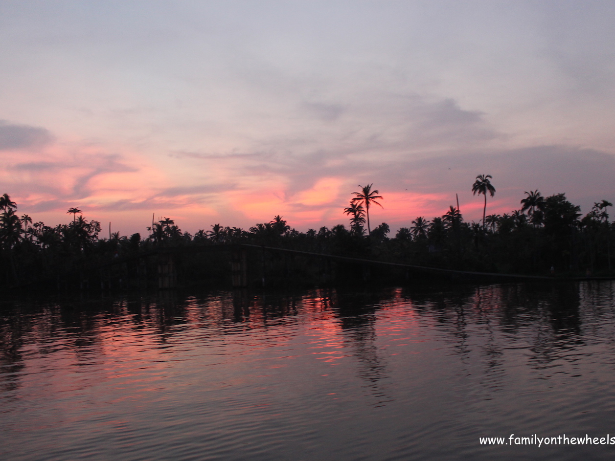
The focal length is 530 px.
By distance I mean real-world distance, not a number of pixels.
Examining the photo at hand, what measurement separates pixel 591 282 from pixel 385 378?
193 feet

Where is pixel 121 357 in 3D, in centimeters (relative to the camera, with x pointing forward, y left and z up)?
(2632, 922, -633)

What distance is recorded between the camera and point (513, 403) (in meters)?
14.6

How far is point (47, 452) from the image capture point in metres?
12.6

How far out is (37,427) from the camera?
14796 mm

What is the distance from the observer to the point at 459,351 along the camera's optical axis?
22946 mm

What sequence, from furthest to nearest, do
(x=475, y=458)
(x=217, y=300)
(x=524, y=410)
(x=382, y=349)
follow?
(x=217, y=300), (x=382, y=349), (x=524, y=410), (x=475, y=458)

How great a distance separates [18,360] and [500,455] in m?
24.7

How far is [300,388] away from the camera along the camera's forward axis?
1763 cm

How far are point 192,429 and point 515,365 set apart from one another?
12130 mm

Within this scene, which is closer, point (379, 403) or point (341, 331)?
point (379, 403)

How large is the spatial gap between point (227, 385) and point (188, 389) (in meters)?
1.33

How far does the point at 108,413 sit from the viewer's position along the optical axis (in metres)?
15.7

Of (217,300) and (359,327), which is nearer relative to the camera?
(359,327)

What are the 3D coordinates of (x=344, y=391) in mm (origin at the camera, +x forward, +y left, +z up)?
(16866, -1199, -5195)

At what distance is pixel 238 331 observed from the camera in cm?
3514

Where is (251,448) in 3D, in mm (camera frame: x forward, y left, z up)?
(12006, 1278, -4976)

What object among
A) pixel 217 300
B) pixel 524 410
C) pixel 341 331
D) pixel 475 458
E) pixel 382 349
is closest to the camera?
pixel 475 458

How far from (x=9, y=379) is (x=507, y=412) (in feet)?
63.7

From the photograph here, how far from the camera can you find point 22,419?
51.5 feet

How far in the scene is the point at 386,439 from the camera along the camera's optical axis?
12.3 metres

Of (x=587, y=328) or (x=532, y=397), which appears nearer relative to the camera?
(x=532, y=397)

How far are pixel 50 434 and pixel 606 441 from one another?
1369 centimetres
